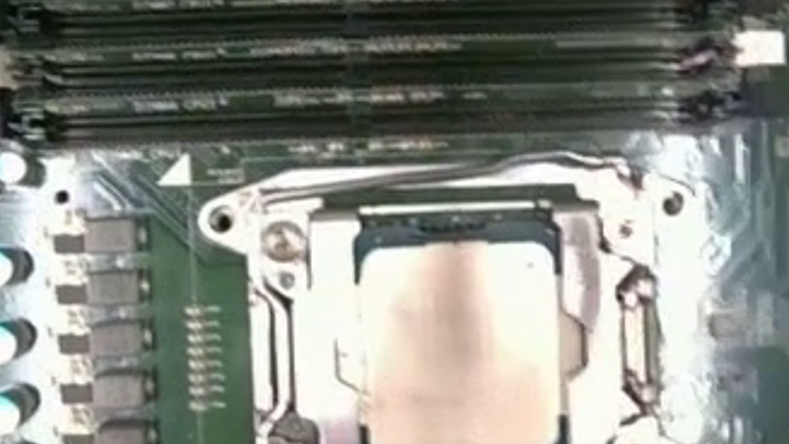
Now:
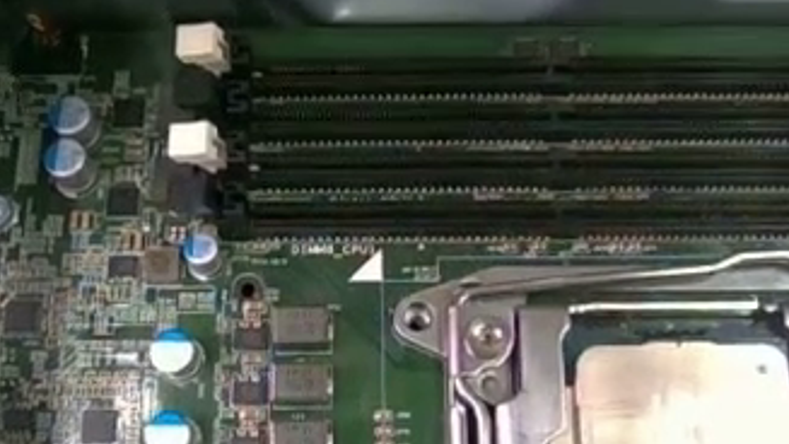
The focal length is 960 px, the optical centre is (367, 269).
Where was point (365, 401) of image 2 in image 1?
[178, 298]
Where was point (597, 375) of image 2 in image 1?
[382, 274]
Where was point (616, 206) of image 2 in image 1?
[408, 108]
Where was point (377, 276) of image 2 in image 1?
[184, 180]
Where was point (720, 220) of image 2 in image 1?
[505, 118]
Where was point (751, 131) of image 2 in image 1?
[541, 27]
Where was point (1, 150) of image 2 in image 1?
out of view
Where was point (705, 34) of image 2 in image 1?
out of view
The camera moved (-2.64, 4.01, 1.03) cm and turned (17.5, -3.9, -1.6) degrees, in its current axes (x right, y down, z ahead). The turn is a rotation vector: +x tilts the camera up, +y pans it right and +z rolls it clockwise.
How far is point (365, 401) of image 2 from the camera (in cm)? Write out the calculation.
Match in image 1: (178, 298)
Lens distortion: small
With the camera's turn undone = (178, 298) rotated by (-17.5, 3.9, 1.6) degrees = (232, 597)
Parallax in y = 597 - 401 = 196 px
Pixels from centre = 597 - 269 = 328 px
Depth = (focal length * move down - pixels from centre * move ahead) / parallax = (960 * 4.01 - 328 * 1.03) / 196 = (3849.6 - 337.84) / 196 = 3511.76 / 196 = 17.9 cm
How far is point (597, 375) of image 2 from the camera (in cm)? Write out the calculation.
Match in image 1: (382, 274)
Lens distortion: small
With the camera's turn undone = (382, 274) rotated by (-17.5, 3.9, 1.6) degrees = (446, 579)
Parallax in y = 579 - 375 = 204 px
Pixels from centre = 579 - 269 = 310 px
Depth = (focal length * move down - pixels from centre * move ahead) / parallax = (960 * 4.01 - 310 * 1.03) / 204 = (3849.6 - 319.3) / 204 = 3530.3 / 204 = 17.3 cm
